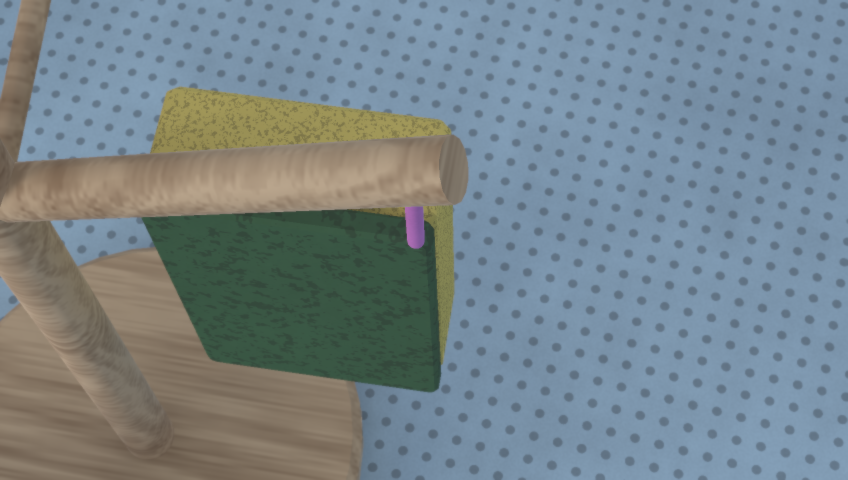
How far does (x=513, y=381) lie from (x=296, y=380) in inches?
2.98

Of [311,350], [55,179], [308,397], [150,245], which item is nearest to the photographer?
[55,179]

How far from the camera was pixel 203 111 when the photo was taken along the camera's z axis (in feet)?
1.018

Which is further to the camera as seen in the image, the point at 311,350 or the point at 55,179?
the point at 311,350

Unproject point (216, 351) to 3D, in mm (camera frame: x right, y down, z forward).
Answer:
(-55, 30, 381)

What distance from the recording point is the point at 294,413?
484 mm

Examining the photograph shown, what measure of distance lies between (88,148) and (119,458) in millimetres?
128

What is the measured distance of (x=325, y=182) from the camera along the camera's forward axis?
0.270 metres

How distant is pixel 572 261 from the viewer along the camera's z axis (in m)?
0.520

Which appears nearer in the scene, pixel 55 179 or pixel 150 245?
pixel 55 179

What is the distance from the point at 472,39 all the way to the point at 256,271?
10.11 inches

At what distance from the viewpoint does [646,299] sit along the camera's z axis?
51.3cm

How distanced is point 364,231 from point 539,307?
8.80 inches

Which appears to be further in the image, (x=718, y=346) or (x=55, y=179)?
(x=718, y=346)

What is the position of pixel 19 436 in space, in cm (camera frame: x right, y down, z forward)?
(-13.6, 6.6, 48.2)

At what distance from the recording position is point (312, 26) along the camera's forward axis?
564mm

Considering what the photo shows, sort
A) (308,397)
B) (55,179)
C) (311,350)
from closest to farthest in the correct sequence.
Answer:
(55,179), (311,350), (308,397)

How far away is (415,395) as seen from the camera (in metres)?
0.500

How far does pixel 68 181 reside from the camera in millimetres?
297

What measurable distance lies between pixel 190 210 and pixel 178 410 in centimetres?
21.1

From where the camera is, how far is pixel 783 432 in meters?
0.492

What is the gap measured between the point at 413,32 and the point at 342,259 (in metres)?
0.266

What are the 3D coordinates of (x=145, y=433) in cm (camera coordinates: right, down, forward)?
(-8.8, 6.1, 45.4)
